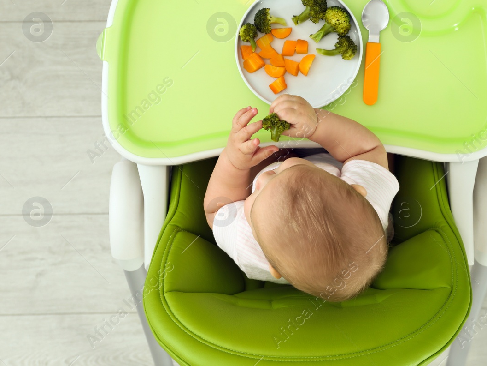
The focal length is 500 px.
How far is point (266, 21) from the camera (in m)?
0.77
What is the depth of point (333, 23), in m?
0.76
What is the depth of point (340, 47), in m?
0.77
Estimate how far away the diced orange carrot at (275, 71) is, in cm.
77.8
